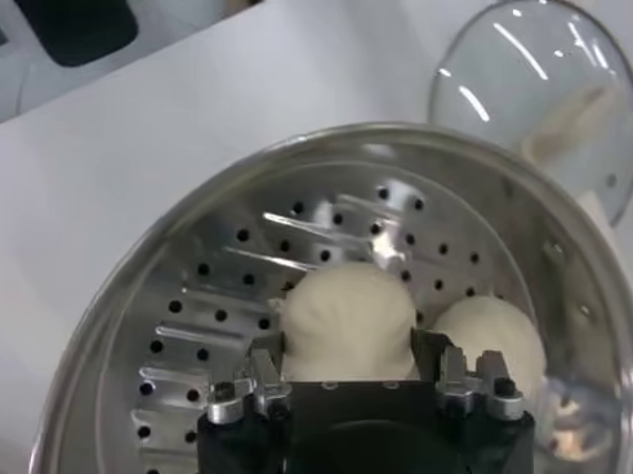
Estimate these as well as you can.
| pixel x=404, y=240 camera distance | 266 millimetres |
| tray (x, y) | x=226, y=290 |
